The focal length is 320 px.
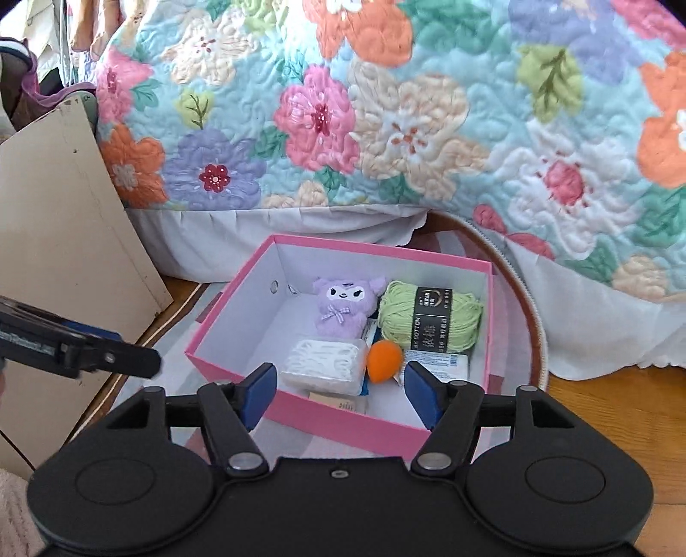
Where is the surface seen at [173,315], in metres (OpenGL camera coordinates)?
(-0.284, -0.034, -0.491)

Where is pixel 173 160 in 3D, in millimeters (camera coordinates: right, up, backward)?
(-251, 203, -402)

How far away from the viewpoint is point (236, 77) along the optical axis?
0.355 m

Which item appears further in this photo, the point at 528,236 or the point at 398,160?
the point at 398,160

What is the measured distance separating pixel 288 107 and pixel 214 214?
202mm

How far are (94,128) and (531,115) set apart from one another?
2.034 ft

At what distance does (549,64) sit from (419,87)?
123 millimetres

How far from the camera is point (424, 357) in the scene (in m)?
0.357

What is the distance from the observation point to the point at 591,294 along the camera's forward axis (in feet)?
0.840

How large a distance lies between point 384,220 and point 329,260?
0.105 meters

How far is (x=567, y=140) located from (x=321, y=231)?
0.357 metres

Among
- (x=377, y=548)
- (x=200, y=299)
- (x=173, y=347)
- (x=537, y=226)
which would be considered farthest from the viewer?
(x=200, y=299)

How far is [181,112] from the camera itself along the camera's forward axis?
1.165 ft

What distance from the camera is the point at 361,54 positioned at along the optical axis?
9.41 inches

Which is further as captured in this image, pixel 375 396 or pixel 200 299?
pixel 200 299

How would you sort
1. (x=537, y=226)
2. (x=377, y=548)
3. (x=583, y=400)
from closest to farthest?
(x=377, y=548)
(x=537, y=226)
(x=583, y=400)

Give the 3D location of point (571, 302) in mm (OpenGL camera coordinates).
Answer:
(251, -7, -279)

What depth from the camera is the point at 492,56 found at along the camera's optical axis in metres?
0.183

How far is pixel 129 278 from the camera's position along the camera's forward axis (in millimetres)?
424

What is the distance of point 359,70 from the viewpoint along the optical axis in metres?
0.255

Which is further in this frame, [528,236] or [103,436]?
[528,236]

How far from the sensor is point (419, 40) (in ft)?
0.660

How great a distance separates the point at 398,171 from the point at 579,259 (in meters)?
0.222
